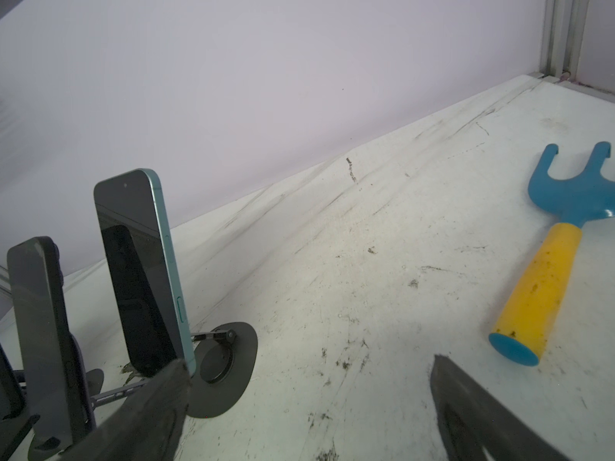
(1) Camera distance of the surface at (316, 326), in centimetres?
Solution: I'd estimate 24.0 cm.
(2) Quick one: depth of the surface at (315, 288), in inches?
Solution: Approximately 10.6 in.
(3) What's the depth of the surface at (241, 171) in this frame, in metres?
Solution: Maybe 0.492 m.
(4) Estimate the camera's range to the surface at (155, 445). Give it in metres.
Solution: Looks like 0.080 m.
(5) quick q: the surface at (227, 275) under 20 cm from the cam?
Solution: No
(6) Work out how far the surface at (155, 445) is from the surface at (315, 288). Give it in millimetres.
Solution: Just about 197 mm.
